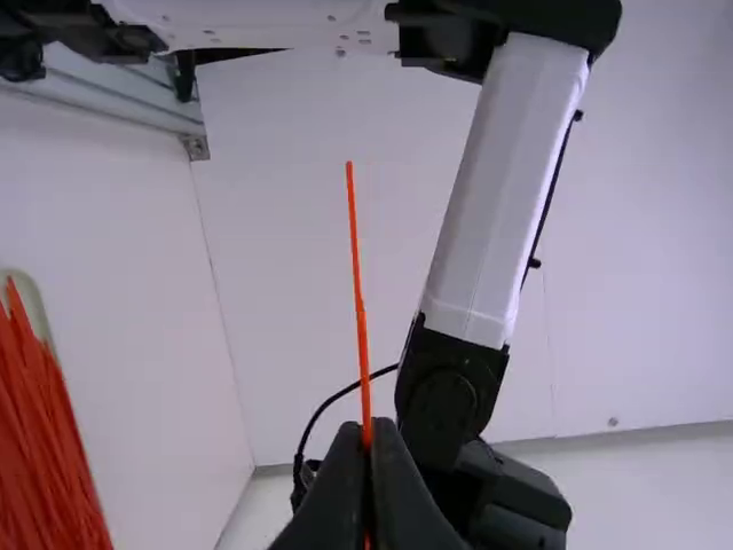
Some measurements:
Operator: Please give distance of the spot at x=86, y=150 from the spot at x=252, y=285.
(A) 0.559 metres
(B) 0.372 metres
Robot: (B) 0.372 metres
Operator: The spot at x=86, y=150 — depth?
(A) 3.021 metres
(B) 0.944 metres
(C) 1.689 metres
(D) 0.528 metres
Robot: (D) 0.528 metres
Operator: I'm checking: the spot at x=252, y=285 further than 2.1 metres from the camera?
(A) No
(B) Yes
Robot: (A) No
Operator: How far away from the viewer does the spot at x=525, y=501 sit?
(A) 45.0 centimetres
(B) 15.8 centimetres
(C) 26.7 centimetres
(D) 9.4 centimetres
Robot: (C) 26.7 centimetres
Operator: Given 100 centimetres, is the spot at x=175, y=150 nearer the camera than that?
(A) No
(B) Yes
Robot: (B) Yes
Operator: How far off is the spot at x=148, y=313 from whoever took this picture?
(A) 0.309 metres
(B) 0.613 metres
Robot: (B) 0.613 metres
